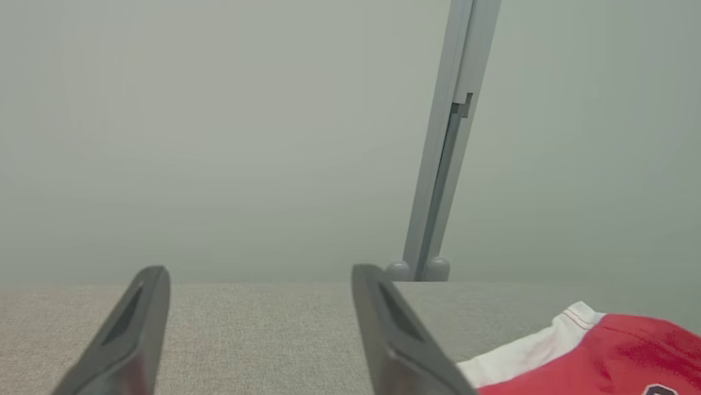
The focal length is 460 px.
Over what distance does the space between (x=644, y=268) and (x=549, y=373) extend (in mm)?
739

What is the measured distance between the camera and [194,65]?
60.4 centimetres

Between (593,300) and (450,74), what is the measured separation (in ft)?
1.213

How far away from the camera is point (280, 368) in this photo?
297 millimetres

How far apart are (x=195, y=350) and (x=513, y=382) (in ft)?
0.673

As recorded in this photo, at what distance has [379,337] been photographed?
0.277 feet

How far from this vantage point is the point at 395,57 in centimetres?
67.1

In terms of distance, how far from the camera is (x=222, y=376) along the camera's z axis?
282 millimetres

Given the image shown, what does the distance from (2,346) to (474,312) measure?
371 millimetres

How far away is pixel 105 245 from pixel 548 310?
1.915ft

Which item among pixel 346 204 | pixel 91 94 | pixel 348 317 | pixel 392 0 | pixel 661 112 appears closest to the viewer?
pixel 348 317

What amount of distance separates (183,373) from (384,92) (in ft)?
1.655

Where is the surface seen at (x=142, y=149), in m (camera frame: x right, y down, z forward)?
(-0.288, -0.069, 0.618)

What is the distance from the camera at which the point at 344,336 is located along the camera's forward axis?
34.4cm

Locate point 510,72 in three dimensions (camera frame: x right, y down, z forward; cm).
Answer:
(22.6, -17.8, 72.9)

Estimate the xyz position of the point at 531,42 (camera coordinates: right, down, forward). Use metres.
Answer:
(0.252, -0.216, 0.722)

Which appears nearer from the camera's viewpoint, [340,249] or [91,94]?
[91,94]

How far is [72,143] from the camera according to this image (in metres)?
0.590

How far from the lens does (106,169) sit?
2.014 feet

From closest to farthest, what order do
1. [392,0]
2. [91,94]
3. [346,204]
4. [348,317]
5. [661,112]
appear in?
[348,317], [91,94], [392,0], [346,204], [661,112]

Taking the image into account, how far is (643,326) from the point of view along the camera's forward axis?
31.8cm

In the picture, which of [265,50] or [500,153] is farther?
[500,153]

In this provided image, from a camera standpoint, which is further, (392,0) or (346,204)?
(346,204)
